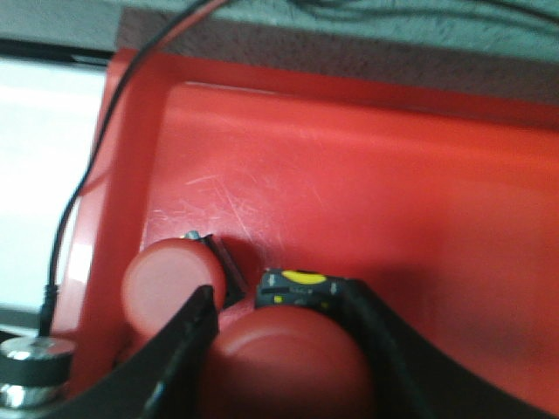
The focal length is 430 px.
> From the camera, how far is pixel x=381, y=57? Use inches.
6.8
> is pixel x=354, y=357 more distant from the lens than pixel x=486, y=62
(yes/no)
no
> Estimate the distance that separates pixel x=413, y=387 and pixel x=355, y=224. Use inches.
6.7
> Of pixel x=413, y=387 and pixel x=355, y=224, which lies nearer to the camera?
pixel x=413, y=387
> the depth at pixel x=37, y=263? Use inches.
9.3
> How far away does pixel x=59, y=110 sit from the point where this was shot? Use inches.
9.9
